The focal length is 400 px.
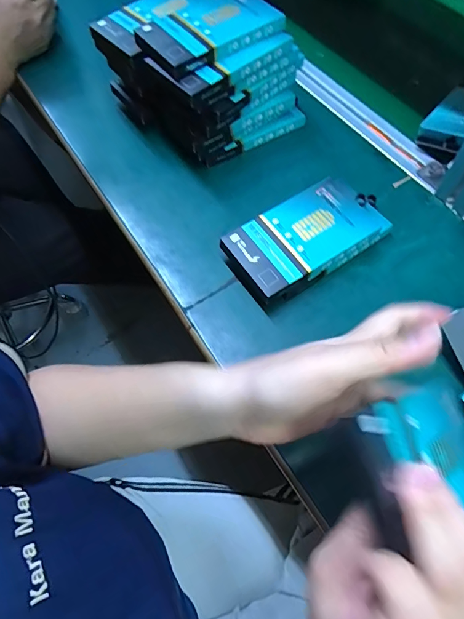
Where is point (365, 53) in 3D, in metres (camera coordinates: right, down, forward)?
(0.340, -0.652, 1.022)

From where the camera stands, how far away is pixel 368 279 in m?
0.39

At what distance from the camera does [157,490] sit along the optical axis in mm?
497

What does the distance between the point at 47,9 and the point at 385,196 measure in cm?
50.7

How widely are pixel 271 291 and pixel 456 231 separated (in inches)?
8.46

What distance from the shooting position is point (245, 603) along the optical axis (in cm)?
43.3

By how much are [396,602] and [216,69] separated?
1.454 feet

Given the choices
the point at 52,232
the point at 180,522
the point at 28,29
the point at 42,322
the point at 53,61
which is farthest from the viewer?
the point at 42,322

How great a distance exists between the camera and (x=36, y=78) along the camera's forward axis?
1.873 ft

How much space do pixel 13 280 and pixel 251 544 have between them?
61.5 centimetres

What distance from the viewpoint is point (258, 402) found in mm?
225

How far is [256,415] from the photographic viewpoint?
0.766 feet

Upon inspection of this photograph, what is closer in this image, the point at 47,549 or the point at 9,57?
the point at 47,549

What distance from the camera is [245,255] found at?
372 millimetres

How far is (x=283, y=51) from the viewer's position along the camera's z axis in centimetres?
41.3

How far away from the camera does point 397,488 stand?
193 millimetres

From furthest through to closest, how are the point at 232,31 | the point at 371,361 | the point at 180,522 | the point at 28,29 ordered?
the point at 28,29 → the point at 180,522 → the point at 232,31 → the point at 371,361

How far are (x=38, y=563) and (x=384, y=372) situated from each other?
0.20m

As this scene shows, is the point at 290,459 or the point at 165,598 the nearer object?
the point at 165,598

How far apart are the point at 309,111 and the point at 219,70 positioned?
0.13m

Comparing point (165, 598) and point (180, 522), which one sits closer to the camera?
point (165, 598)

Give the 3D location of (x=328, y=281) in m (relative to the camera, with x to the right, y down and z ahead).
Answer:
(0.093, -0.027, 0.385)

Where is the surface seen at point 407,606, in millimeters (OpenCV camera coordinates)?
(68, 115, 155)
